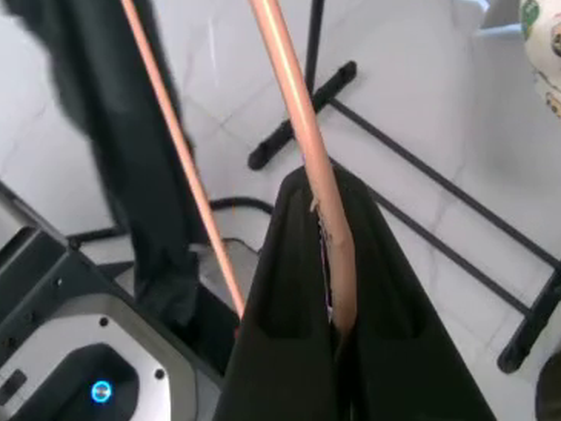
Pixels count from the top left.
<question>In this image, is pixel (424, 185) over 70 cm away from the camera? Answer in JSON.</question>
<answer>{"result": true}</answer>
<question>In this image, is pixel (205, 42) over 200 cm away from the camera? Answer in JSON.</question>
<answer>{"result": false}</answer>
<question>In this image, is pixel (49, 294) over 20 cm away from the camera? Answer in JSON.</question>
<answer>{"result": true}</answer>
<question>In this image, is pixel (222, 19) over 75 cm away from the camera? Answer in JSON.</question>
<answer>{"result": true}</answer>
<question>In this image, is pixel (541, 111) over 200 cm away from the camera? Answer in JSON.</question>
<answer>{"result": false}</answer>
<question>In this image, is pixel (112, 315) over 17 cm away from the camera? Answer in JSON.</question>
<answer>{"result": true}</answer>
